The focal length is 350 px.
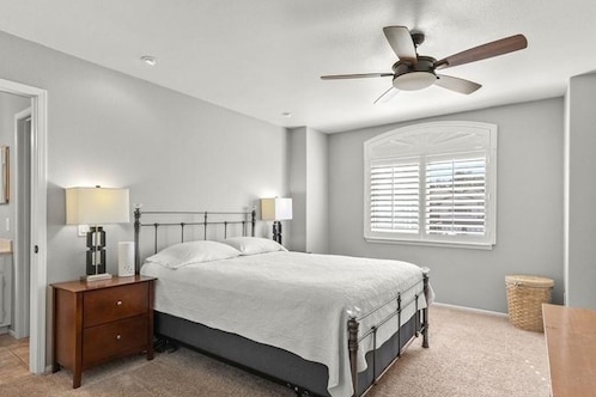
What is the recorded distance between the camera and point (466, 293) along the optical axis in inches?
192

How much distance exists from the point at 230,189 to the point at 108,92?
6.19ft

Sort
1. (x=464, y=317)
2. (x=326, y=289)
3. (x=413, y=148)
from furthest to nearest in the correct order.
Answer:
(x=413, y=148) → (x=464, y=317) → (x=326, y=289)

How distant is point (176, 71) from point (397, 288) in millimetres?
2958

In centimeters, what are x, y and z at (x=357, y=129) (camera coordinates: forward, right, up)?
(603, 100, 115)

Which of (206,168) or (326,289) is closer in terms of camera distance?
(326,289)

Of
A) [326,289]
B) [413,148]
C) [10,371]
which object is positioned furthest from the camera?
[413,148]

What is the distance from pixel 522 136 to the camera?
4.60 meters

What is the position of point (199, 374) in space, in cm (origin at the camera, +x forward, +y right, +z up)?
(287, -83, -149)

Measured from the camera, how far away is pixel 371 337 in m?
2.37

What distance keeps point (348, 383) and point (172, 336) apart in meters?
1.90

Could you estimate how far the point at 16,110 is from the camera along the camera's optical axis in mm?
3823

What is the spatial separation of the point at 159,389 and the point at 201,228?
2101 millimetres

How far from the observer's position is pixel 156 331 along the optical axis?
3379mm

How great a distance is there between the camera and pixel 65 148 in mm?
3160

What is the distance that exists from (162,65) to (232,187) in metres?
1.88

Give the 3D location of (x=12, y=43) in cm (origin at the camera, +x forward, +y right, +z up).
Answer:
(291, -232, 125)

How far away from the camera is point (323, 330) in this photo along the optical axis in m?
2.18

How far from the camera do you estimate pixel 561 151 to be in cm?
436

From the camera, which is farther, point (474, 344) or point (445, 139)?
point (445, 139)

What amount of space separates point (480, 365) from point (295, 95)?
11.2ft

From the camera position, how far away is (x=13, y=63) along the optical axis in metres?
2.91
